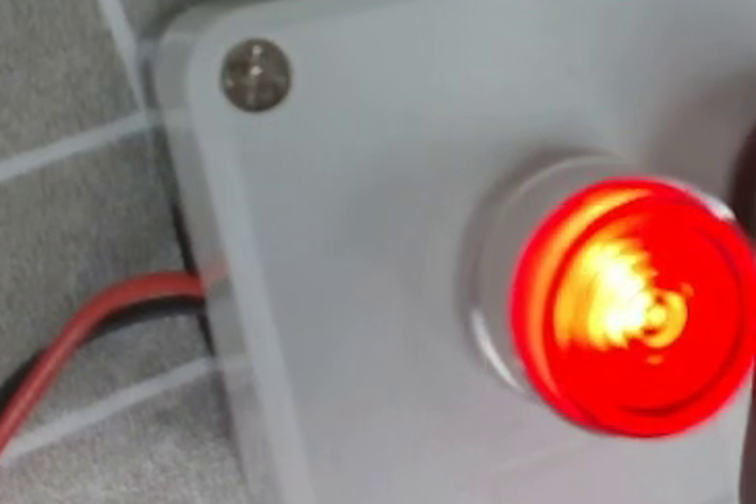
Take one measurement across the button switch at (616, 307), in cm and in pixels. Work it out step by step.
Actual size ≈ 2.3 cm
Endpoints: (583, 423), (653, 180)
Size in the image = √((653 − 583)² + (423 − 180)²) = 253 px
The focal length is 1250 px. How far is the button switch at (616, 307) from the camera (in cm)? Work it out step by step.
Depth = focal length × actual size / size in the image = 1250 × 2.3 / 253 = 11.4 cm
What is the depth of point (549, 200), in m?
0.121
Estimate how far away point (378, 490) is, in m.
0.127
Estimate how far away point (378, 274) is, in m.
0.125
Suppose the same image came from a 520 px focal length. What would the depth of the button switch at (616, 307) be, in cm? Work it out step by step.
Depth = focal length × actual size / size in the image = 520 × 2.3 / 253 = 4.7 cm
